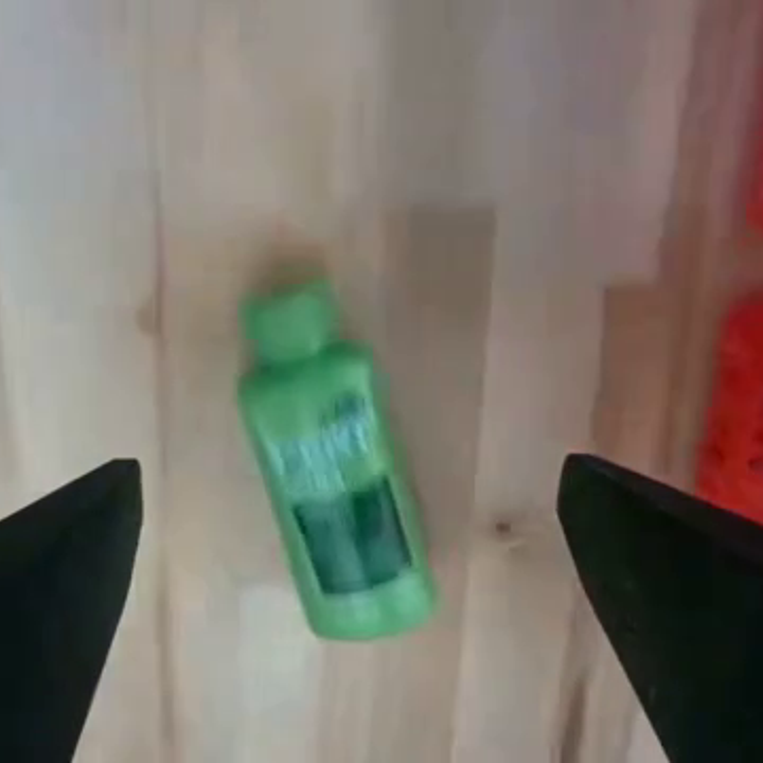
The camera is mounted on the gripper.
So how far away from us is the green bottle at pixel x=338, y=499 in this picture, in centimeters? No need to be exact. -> The green bottle at pixel x=338, y=499 lies at roughly 18 centimeters from the camera.
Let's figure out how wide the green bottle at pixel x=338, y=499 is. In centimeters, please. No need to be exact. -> The width of the green bottle at pixel x=338, y=499 is 3 centimeters.
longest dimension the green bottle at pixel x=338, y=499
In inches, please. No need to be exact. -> The overall length of the green bottle at pixel x=338, y=499 works out to 4 inches.
